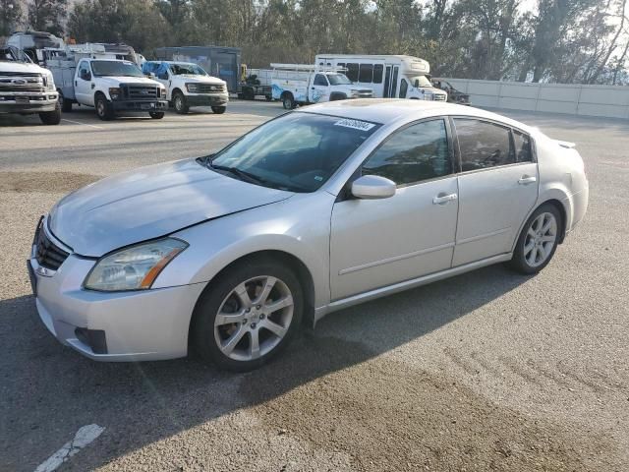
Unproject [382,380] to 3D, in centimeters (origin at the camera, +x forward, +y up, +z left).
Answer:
(315, -87, -41)

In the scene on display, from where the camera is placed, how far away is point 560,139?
17781 millimetres

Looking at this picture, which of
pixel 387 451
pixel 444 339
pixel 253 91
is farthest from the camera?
pixel 253 91

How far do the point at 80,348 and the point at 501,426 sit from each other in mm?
2292

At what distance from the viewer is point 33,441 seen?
2496 mm

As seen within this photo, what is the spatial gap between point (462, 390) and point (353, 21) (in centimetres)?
5144

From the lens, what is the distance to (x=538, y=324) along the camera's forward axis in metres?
3.96

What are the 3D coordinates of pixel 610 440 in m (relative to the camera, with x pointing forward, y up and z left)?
(2.72, -1.07, -1.55)

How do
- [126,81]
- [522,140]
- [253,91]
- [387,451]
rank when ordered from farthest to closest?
1. [253,91]
2. [126,81]
3. [522,140]
4. [387,451]

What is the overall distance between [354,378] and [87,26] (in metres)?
61.6

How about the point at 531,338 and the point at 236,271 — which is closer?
the point at 236,271

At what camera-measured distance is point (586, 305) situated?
14.1ft

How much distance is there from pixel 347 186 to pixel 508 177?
1.69 meters

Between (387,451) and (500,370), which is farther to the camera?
(500,370)

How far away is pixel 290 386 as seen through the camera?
9.95 ft

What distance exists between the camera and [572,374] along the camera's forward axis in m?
3.30

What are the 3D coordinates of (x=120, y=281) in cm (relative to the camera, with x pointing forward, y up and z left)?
(273, -24, 102)

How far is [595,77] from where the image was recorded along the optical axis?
52562 mm

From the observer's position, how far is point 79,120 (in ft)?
52.2

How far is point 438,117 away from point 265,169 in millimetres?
1407

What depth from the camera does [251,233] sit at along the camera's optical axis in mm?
2922

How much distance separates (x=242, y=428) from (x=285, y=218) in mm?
1188

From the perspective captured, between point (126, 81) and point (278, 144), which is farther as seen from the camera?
point (126, 81)
